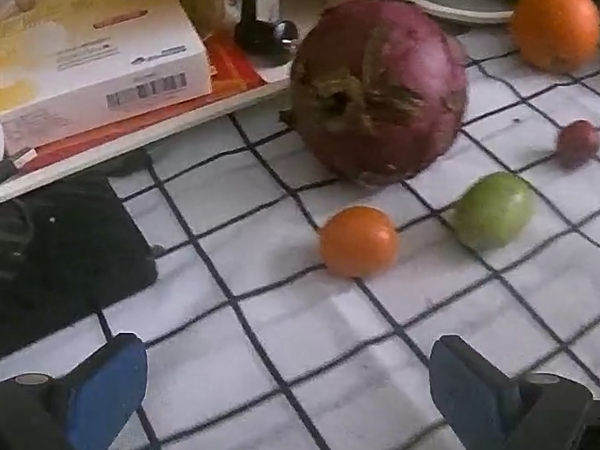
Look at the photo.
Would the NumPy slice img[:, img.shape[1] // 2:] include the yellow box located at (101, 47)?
No.
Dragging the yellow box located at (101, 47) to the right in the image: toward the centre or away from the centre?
Toward the centre.
